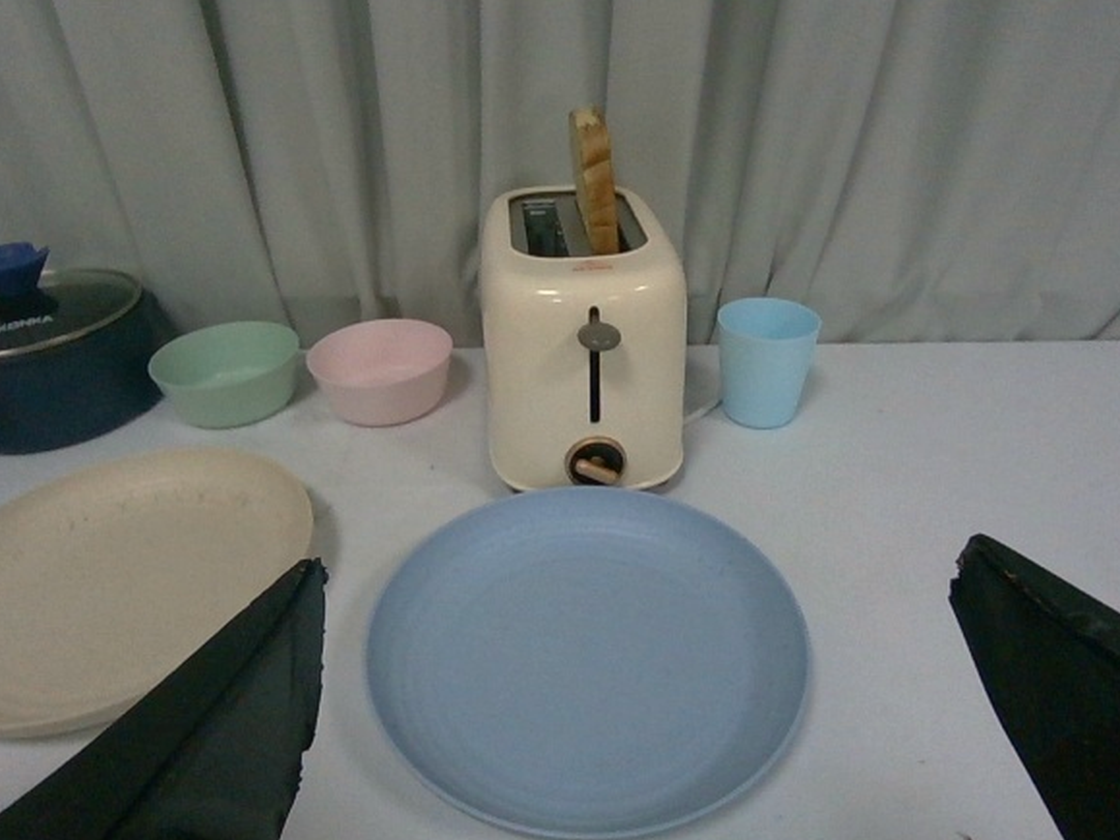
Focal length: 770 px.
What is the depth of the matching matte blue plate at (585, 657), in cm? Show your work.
Real span ≈ 22.0 cm
Edges: (366, 663), (809, 663)
Apparent span = 809 - 366 = 443 px
Depth = focal length * real span / apparent span = 770 * 22.0 / 443 = 38.2 cm
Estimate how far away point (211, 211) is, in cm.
64.7
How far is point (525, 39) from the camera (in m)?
0.574
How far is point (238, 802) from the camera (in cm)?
8.0
